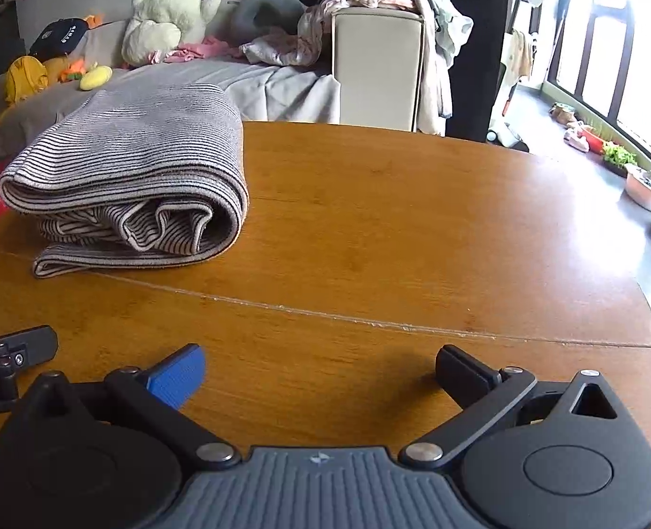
1. Distance from camera: which is greater, point 200,150 or point 266,128?
point 266,128
2. Can you tell how far point 156,165 is from the camera? Report lengths in centimeters. Leave out the unit.
16.9
3. From the camera, how far is point 585,486? Report lengths in centimeters. Leave out the unit.
3.9
4. I'm checking: point 209,55 further than 80 centimetres from the camera? Reply YES or NO.
YES
5. Point 409,34 vs point 536,230: how much deeper into the scene is the first? Report lengths in centimeters. Leave out the unit.
50.9
6. Please give distance of point 200,150 from point 209,55. Report lengths in centimeters. Leave out the unit.
129.8
